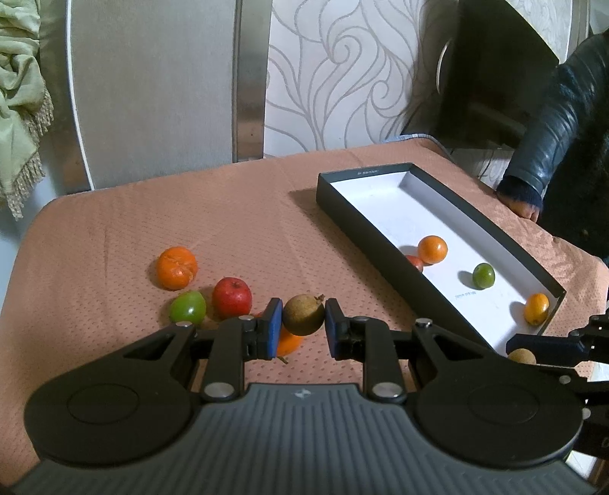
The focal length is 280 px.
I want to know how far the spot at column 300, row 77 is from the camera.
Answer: 52 cm
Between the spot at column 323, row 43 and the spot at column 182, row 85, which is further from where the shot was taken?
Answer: the spot at column 323, row 43
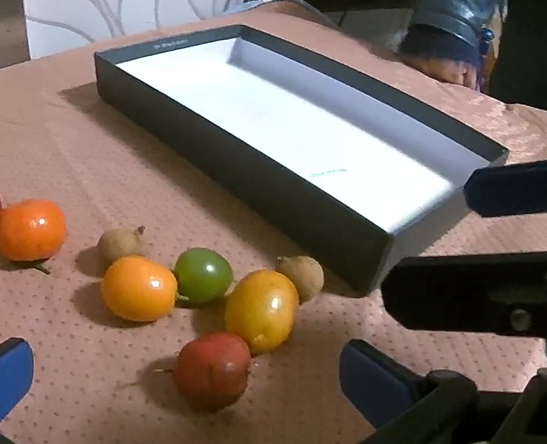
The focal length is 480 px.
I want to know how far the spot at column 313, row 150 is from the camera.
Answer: 36 cm
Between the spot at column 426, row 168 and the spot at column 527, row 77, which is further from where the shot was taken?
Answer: the spot at column 527, row 77
